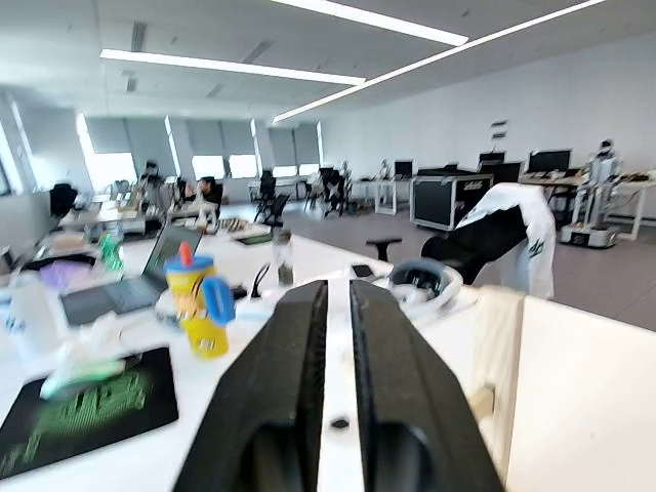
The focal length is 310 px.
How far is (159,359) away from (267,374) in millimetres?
661

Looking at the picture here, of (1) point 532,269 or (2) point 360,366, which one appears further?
(1) point 532,269

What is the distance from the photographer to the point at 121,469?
38.3cm

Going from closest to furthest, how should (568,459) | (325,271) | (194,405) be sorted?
(568,459) < (194,405) < (325,271)

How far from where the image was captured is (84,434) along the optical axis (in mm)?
440

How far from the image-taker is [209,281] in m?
0.525

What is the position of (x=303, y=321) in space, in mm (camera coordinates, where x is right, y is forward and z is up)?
(-7, 73, -13)

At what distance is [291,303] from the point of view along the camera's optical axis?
8.0 centimetres

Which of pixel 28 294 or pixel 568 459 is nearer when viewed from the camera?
pixel 568 459

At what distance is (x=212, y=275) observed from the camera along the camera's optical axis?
0.548 meters

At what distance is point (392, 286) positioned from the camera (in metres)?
0.800

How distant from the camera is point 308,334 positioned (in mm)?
69

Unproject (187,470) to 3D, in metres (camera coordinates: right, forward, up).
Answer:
(-0.023, 0.048, -0.031)

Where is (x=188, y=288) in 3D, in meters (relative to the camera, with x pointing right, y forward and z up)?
(-0.254, 0.538, -0.034)

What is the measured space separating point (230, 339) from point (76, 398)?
0.861ft

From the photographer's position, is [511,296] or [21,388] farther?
[21,388]

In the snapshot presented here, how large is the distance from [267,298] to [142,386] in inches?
11.66

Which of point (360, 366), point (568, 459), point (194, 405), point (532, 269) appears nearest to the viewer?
point (360, 366)

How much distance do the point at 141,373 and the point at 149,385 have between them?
1.86 inches

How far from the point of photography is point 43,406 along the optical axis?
49.4 cm

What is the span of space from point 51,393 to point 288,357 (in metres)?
0.682

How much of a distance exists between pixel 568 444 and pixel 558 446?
0.014 meters

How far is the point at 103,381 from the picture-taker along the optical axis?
0.550 meters
